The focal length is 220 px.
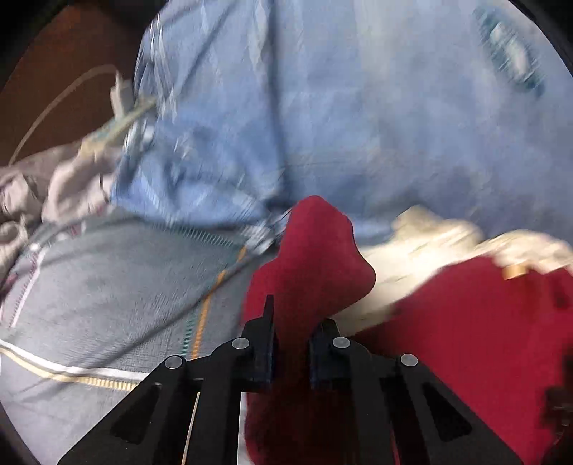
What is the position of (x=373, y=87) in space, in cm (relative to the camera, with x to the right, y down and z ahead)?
(11.3, -20.8, 22.5)

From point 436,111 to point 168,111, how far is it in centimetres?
39.5

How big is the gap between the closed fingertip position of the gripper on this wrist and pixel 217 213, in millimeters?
168

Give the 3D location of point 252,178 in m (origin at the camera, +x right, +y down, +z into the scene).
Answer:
(-0.047, -0.087, 0.285)

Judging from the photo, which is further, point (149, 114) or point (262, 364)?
point (149, 114)

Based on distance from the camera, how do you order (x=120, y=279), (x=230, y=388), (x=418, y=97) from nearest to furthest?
(x=230, y=388) < (x=120, y=279) < (x=418, y=97)

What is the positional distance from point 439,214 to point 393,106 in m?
0.180

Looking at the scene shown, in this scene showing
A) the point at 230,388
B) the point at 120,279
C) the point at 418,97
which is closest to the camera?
the point at 230,388

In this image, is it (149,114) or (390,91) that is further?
(149,114)

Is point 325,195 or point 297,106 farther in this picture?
point 325,195

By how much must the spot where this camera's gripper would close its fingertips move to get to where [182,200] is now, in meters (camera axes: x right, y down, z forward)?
(-0.123, -0.087, 0.107)

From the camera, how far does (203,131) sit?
26.1 cm

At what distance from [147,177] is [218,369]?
245 millimetres

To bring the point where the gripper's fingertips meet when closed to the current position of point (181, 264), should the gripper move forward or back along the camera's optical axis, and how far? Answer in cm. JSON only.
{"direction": "forward", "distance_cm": 8.3}

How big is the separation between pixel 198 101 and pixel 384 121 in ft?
0.881

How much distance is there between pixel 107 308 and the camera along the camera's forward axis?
0.145m

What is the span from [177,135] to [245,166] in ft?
0.356

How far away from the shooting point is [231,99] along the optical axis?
0.257 meters

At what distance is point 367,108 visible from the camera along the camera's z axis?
0.241 meters

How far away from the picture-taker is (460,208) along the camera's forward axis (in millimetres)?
275

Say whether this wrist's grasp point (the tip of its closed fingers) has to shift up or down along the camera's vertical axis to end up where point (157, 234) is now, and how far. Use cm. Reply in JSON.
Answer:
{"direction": "up", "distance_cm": 4.5}

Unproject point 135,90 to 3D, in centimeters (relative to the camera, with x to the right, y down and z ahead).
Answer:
(-27.8, -28.1, 25.9)

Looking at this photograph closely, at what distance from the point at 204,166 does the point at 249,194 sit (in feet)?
0.230

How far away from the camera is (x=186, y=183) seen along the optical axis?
23.8 centimetres

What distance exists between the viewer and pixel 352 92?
0.236 metres

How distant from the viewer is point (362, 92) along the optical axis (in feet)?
0.763

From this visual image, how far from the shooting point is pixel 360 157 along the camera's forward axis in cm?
27.3
